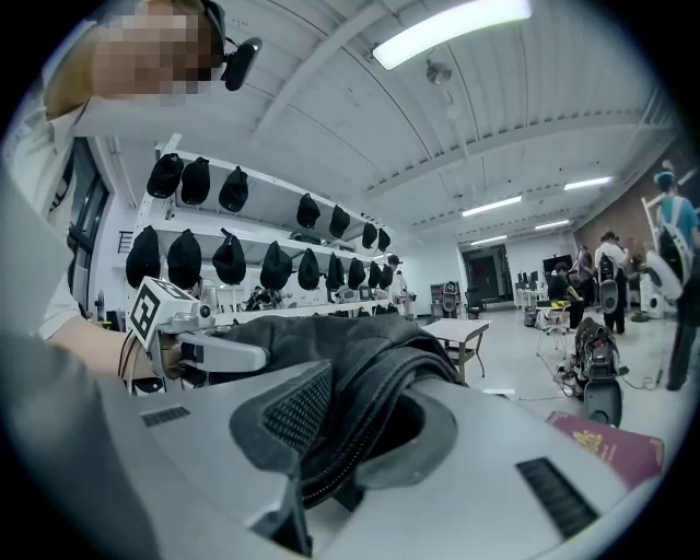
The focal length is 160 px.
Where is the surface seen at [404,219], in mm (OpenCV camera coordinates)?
(1341, -1516, 3754)

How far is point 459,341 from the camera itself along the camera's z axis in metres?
1.142

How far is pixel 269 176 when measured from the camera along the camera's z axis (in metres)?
0.906

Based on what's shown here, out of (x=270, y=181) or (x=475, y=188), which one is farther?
(x=475, y=188)

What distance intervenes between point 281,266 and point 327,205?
0.705 m

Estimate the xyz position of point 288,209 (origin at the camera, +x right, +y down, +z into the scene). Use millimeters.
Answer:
(-494, -591, 1242)

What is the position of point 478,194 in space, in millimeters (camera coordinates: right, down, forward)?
(2605, -1763, 2589)

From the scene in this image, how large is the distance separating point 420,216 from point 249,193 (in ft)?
12.075

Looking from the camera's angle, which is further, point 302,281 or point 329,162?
point 329,162

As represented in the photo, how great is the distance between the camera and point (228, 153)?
1428 mm

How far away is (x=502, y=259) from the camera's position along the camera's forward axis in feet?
12.435

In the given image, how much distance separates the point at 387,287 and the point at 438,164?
1853 mm

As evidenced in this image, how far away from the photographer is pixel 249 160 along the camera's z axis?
1.620 metres

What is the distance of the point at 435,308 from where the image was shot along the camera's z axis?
4286 mm

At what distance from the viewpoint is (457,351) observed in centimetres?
157.2

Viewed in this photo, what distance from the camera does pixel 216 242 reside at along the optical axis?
71.5 cm

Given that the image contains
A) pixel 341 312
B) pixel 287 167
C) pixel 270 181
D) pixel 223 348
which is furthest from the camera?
pixel 287 167

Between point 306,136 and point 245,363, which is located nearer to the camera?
point 245,363

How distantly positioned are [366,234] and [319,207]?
1.718ft

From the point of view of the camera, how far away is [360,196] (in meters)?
2.691

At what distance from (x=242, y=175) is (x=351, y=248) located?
1.216 meters

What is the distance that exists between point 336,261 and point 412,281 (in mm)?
4114

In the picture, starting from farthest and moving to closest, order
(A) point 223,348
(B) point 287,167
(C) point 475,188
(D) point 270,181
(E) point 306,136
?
1. (C) point 475,188
2. (B) point 287,167
3. (E) point 306,136
4. (D) point 270,181
5. (A) point 223,348
